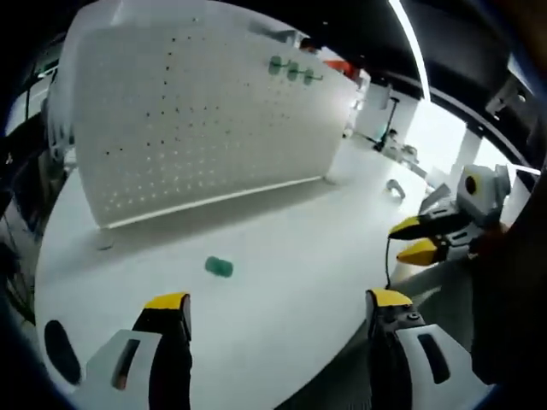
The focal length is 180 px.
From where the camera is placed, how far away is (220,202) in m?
0.406

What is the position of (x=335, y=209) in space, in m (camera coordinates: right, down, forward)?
(0.167, 0.002, 0.489)

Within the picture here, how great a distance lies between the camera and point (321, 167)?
610 mm

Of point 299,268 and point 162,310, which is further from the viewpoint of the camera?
point 299,268

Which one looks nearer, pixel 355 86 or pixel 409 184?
pixel 355 86

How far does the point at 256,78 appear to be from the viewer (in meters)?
0.283

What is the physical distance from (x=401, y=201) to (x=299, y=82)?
0.681m

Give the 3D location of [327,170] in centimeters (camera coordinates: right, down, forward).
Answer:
(19.4, -14.4, 65.1)

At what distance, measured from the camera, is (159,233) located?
28.7 cm

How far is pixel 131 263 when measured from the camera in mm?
219

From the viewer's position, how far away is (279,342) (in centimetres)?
19.2

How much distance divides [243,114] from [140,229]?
302mm

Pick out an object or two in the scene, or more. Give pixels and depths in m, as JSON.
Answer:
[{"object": "white tabletop", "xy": [281, 282], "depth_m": 0.274}, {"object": "white perforated pegboard panel", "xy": [201, 120], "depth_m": 0.275}]

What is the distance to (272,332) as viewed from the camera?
0.661 feet

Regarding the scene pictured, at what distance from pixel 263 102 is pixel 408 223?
33.9 cm

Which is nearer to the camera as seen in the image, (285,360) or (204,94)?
(285,360)

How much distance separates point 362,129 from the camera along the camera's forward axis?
4.576m

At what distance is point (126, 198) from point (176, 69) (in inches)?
9.57
